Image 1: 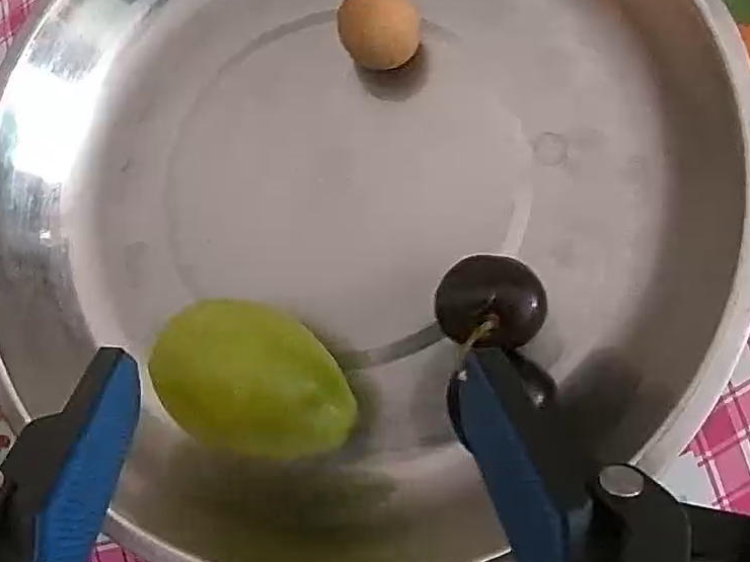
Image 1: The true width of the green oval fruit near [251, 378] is 2.0in.
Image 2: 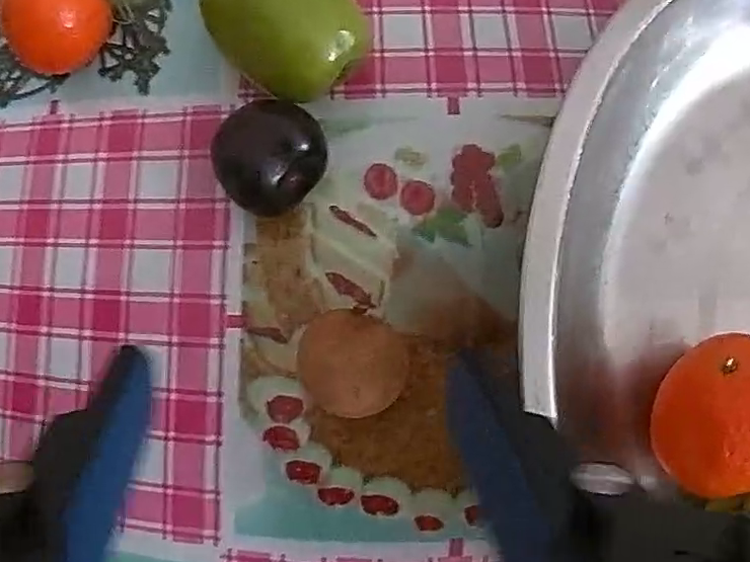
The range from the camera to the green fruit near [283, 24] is 5.9in.
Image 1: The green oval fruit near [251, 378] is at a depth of 5.5in.
